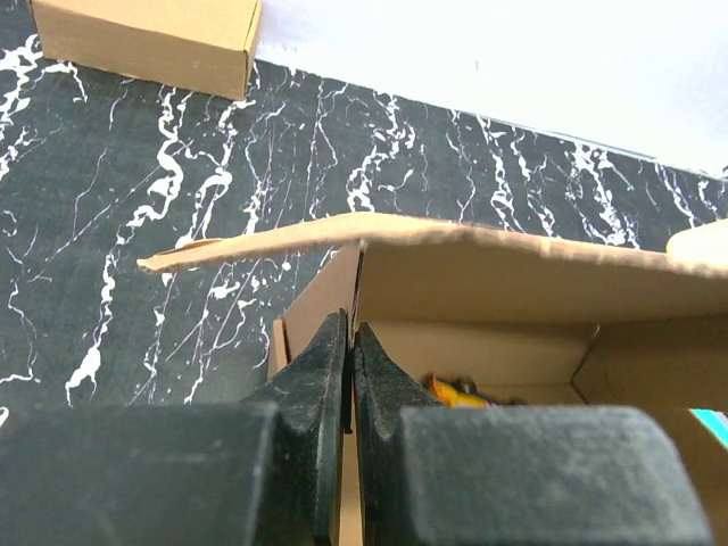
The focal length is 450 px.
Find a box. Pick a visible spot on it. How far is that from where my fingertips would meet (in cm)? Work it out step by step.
Where the fingertips would meet: at (350, 333), depth ≈ 14.9 cm
Box: at (188, 44), depth ≈ 39.6 cm
Ahead = object depth - fingertip depth = 39.6 - 14.9 = 24.7 cm
Right of the fingertips ≈ -14.8 cm
Down from the fingertips ≈ -22.6 cm
Distance = √(ahead² + right² + down²) = √(24.7² + (-14.8)² + (-22.6)²) = 36.6 cm
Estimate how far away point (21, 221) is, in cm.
32.0
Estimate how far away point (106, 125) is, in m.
0.382
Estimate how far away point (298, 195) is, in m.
0.401
